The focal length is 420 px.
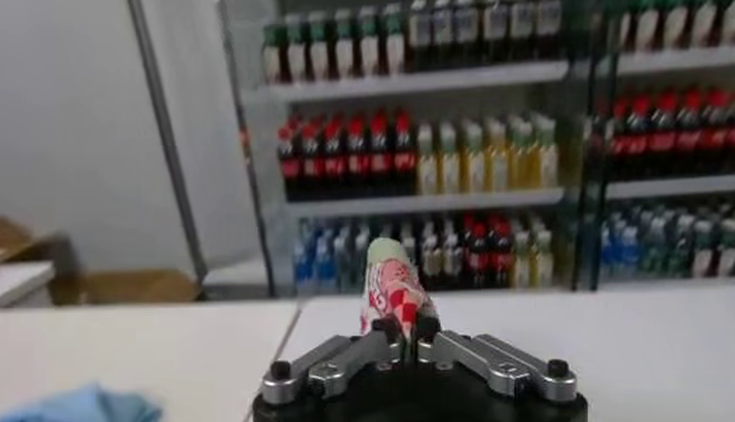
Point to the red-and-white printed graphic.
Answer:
(392, 288)

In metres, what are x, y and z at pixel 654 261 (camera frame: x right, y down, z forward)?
(0.917, 0.162, 1.283)

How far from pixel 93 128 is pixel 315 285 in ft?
4.351

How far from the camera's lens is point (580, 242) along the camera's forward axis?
1195 mm

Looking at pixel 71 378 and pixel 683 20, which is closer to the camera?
pixel 71 378

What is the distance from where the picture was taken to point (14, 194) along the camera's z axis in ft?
6.740

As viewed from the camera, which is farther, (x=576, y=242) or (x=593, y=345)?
(x=576, y=242)

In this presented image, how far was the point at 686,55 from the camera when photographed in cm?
110.3

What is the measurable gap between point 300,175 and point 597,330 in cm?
97.1

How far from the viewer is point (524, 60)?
3.879ft

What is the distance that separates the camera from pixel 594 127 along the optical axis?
1086mm

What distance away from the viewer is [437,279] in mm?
1374

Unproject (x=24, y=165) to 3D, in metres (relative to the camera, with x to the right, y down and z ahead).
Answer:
(-1.603, -0.213, 1.999)

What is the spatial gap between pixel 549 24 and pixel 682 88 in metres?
0.569

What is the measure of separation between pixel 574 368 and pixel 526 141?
35.02 inches

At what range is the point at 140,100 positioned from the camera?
73.18 inches

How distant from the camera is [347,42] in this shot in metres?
1.175

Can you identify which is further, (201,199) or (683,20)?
(201,199)
